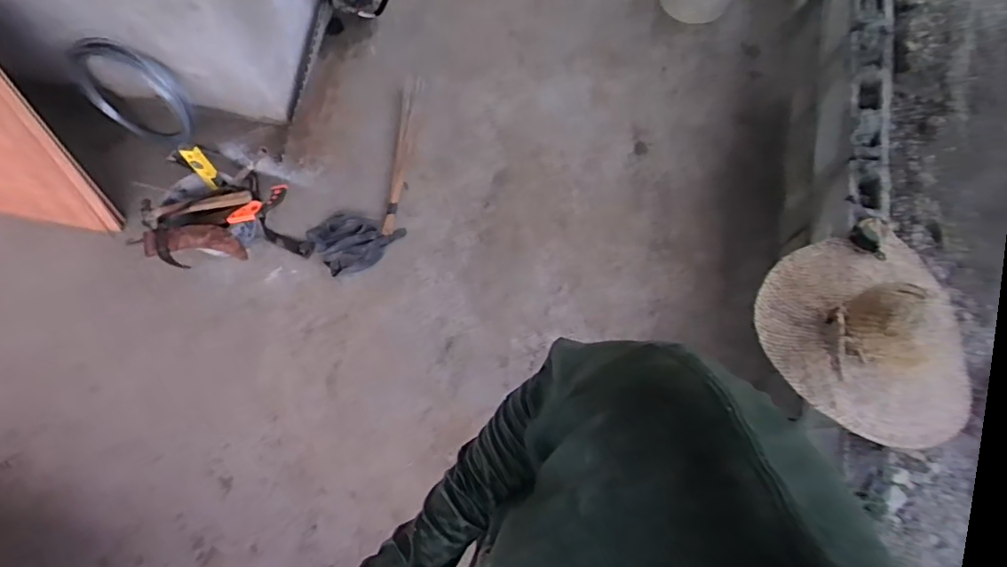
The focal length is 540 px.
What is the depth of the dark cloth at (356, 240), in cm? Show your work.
Endpoints: (332, 276), (404, 228)
True size: about 29.2 cm
Apparent size = sqrt((404 - 332)^2 + (276 - 228)^2) = 87 px
Distance = focal length * true size / apparent size = 540 * 29.2 / 87 = 181.2 cm
